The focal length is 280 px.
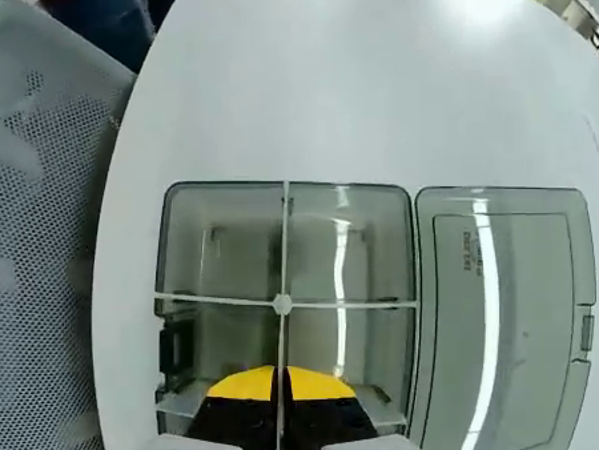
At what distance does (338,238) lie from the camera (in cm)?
16.3

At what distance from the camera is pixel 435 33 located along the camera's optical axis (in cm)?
22.5

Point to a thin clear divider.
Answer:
[284, 238]

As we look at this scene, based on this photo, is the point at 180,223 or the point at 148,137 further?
the point at 148,137

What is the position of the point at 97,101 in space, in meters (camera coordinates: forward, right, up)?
(0.176, -0.167, 0.110)

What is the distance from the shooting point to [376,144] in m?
0.18

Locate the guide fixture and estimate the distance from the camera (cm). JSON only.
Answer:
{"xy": [222, 252], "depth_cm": 15.9}

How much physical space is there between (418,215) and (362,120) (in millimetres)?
92

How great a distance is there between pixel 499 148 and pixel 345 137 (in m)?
0.14

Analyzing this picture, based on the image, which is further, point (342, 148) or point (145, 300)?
point (342, 148)

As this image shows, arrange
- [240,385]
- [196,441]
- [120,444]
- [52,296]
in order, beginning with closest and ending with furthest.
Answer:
[196,441], [240,385], [120,444], [52,296]

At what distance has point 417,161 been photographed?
180 mm

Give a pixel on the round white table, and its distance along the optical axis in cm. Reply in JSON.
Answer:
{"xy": [382, 65], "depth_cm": 20.3}

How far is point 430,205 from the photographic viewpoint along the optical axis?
5.10 inches

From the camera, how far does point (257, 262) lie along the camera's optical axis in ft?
0.52

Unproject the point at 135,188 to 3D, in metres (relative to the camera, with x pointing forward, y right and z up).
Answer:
(0.170, -0.113, 0.027)

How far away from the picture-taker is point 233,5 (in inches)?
8.84

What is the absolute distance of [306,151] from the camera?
0.18 meters

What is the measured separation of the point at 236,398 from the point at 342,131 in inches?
6.65
